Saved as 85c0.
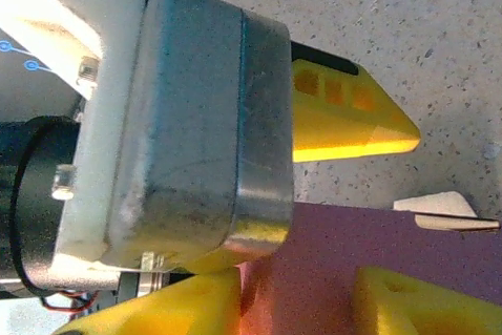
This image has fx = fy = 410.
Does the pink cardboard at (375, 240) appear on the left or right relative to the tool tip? I'd say right.
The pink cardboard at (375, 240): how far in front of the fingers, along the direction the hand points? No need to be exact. 1 cm from the fingertips.
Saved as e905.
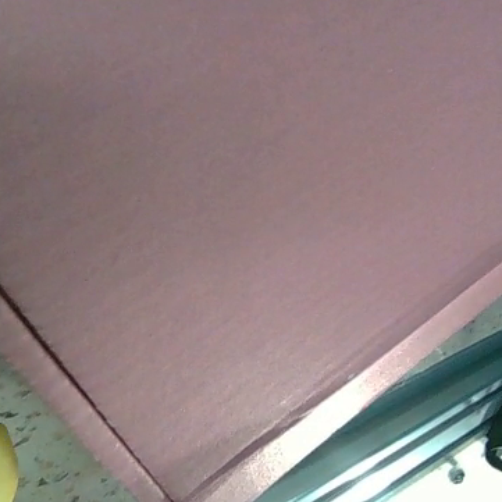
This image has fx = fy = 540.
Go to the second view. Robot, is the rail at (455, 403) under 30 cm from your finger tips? yes
